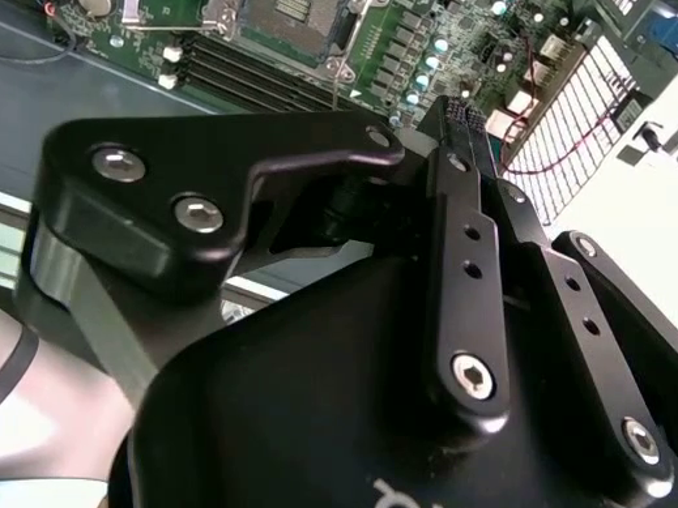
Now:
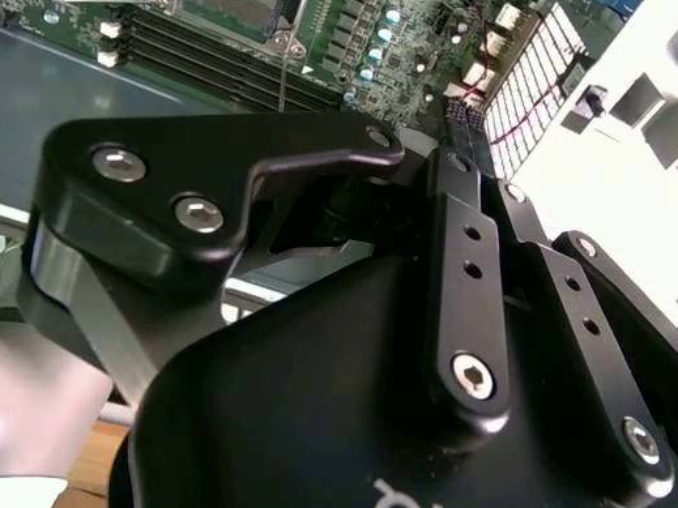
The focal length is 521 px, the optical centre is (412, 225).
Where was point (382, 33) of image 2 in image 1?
[429, 60]
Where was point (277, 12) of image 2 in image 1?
[330, 39]
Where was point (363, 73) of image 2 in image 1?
[409, 98]
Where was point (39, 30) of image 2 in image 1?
[104, 53]
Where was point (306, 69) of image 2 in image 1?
[354, 93]
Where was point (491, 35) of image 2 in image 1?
[536, 65]
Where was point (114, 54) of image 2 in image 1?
[173, 76]
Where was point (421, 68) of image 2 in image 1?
[465, 94]
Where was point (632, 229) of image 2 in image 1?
[664, 252]
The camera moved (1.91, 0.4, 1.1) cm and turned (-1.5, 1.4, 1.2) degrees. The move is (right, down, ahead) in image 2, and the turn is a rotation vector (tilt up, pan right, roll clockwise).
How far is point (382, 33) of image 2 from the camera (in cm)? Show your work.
Same point in image 1: (429, 60)
Lens distortion: small
Without the rotation = (429, 60) rotated by (1.5, -1.4, -1.2) degrees = (413, 45)
Parallax in x = 413 − 382 = 31 px
Pixels from centre = 413 − 412 = 1 px
Depth = (focal length × move right − pixels from centre × move ahead) ÷ parallax = (521 × 1.91 − 1 × 1.1) ÷ 31 = (995.11 − 1.1) ÷ 31 = 994.01 ÷ 31 = 32.1 cm
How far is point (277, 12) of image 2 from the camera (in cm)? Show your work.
Same point in image 1: (330, 39)
Lens distortion: small
Without the rotation = (330, 39) rotated by (1.5, -1.4, -1.2) degrees = (312, 25)
Parallax in x = 312 − 277 = 35 px
Pixels from centre = 312 − 412 = -100 px
Depth = (focal length × move right − pixels from centre × move ahead) ÷ parallax = (521 × 1.91 − (-100) × 1.1) ÷ 35 = (995.11 − (-110)) ÷ 35 = 1105.11 ÷ 35 = 31.6 cm
